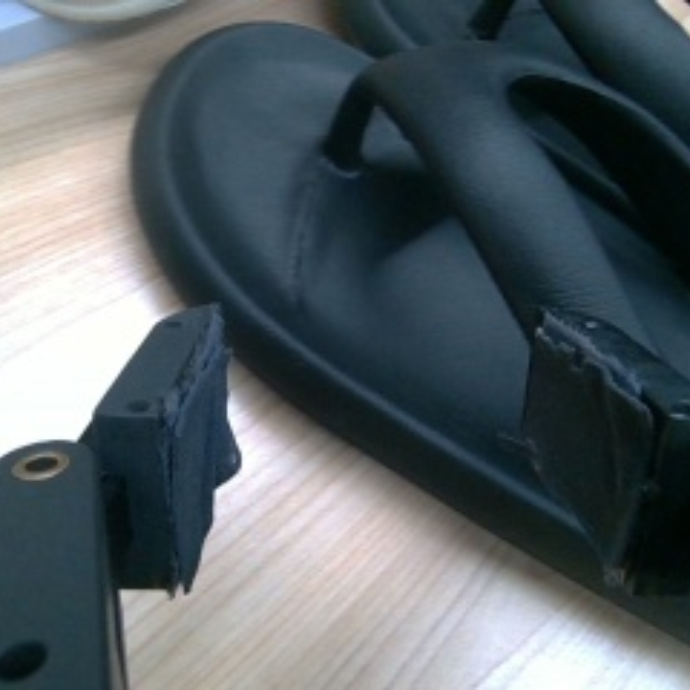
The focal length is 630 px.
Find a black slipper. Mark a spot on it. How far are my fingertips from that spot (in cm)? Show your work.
Where the fingertips would meet: at (372, 356), depth: about 11.2 cm
Black slipper: at (380, 251), depth: about 17.7 cm
Ahead = object depth - fingertip depth = 17.7 - 11.2 = 6.5 cm
Right of the fingertips: about 0.8 cm
Down from the fingertips: about -2.8 cm
Total distance = sqrt(ahead^2 + right^2 + down^2) = sqrt(6.5^2 + 0.8^2 + (-2.8)^2) = 7.1 cm
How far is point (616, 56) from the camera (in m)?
0.182
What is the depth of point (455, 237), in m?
0.185
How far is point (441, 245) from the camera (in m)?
0.182
